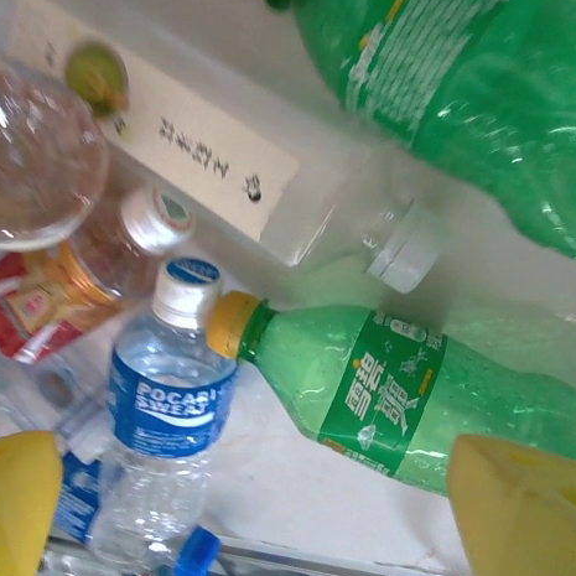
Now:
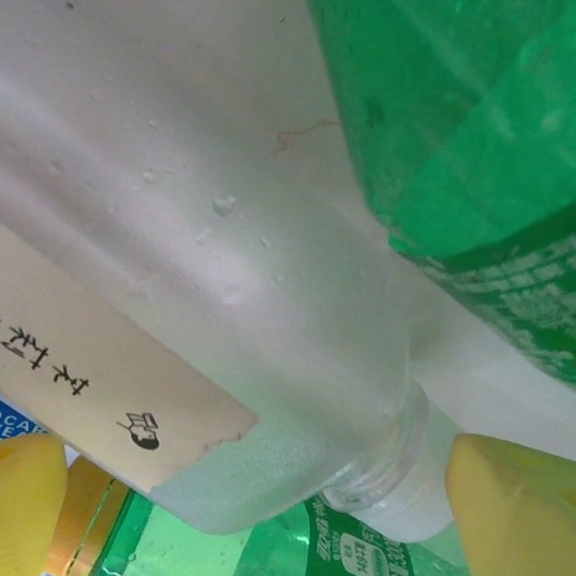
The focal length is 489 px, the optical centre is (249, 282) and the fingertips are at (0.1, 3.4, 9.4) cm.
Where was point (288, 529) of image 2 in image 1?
[355, 311]
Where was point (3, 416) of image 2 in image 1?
[205, 267]
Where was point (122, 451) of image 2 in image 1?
[244, 210]
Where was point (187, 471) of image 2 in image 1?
[274, 210]
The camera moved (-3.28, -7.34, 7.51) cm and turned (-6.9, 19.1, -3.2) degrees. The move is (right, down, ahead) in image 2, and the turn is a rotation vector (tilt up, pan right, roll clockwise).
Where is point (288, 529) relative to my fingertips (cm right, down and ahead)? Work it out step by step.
Same point in image 1: (355, 311)
Lens distortion: small
Without the rotation = (355, 311) rotated by (6.9, -19.1, 3.2) degrees = (190, 253)
Parallax in y = 253 - 529 = -276 px
Pixels from centre = 253 - 282 = -29 px
Depth = (focal length * move down - pixels from centre * move ahead) / parallax = (489 * (-7.34) - (-29) * 7.51) / (-276) = (-3589.26 - (-217.79)) / (-276) = -3371.47 / (-276) = 12.2 cm
Right of the camera = (x - centre x) * depth / focal length = (288 - 249) * 12.2 / 489 = 1.0 cm
Down from the camera = (y - centre y) * depth / focal length = (529 - 282) * 12.2 / 489 = 6.2 cm
Offset = (right, down, depth) - fingertips = (1.0, 6.2, 12.2) - (0.1, 3.4, 9.4) = (0.9, 2.8, 2.8) cm
Between the fingers? no
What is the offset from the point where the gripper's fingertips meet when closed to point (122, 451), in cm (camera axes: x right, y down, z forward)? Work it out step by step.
Same point in image 1: (244, 210)
Lens distortion: small
Without the rotation = (244, 210) rotated by (6.9, -19.1, 3.2) degrees = (78, 136)
Parallax in y = 136 - 451 = -315 px
Pixels from centre = 136 - 282 = -146 px
Depth = (focal length * move down - pixels from centre * move ahead) / parallax = (489 * (-7.34) - (-146) * 7.51) / (-315) = (-3589.26 - (-1096.46)) / (-315) = -2492.8 / (-315) = 7.9 cm
Right of the camera = (x - centre x) * depth / focal length = (122 - 249) * 7.9 / 489 = -2.1 cm
Down from the camera = (y - centre y) * depth / focal length = (451 - 282) * 7.9 / 489 = 2.7 cm
Offset = (right, down, depth) - fingertips = (-2.1, 2.7, 7.9) - (0.1, 3.4, 9.4) = (-2.2, -0.7, -1.5) cm
Between the fingers? maybe
